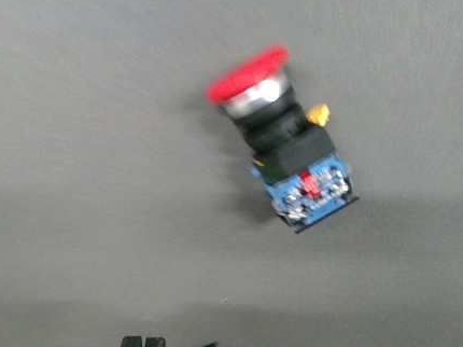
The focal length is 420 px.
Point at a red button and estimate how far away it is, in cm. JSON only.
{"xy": [280, 143], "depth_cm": 17.9}
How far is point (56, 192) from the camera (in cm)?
21.6
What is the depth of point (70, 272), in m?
0.228
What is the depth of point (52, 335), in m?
0.239
